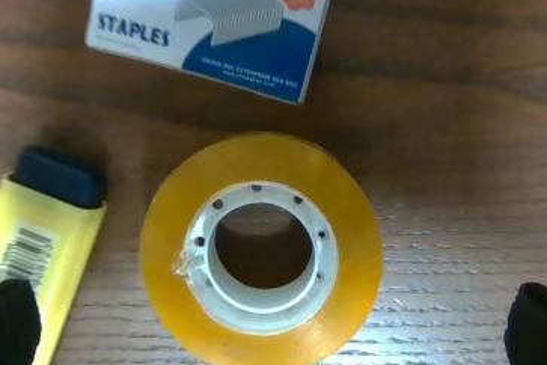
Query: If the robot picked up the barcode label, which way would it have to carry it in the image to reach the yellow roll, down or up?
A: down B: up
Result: A: down
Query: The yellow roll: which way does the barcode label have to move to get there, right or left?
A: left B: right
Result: B: right
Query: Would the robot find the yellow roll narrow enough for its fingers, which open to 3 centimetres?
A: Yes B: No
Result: B: No
